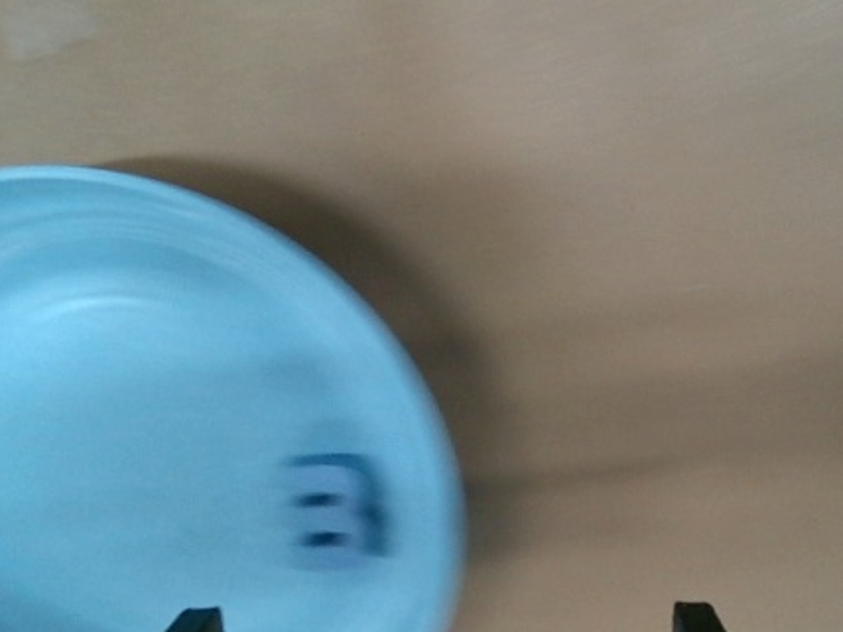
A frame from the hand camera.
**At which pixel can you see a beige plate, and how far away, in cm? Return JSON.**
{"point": null, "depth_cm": null}

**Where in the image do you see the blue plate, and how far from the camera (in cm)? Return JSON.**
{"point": [64, 402], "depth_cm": 22.4}

